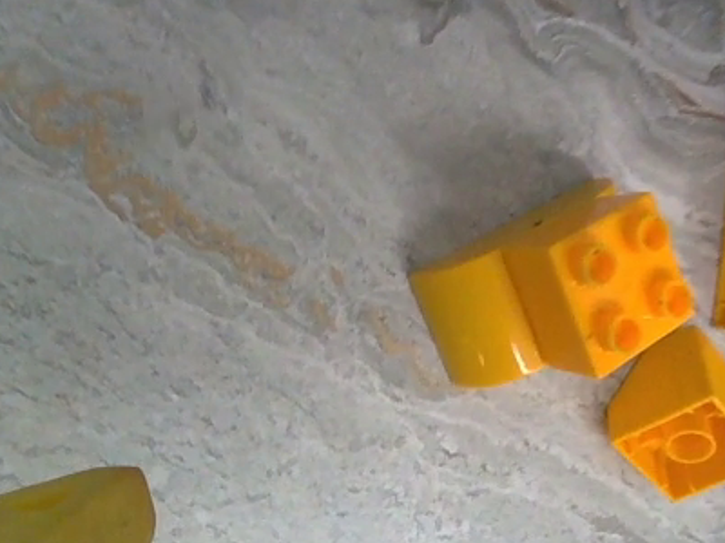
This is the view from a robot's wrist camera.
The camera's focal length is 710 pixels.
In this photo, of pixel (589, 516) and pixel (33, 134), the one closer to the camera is pixel (33, 134).
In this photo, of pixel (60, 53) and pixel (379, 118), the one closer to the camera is pixel (60, 53).
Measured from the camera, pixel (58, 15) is 146mm away.
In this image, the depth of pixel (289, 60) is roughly 163mm.
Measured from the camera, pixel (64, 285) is 149mm away.
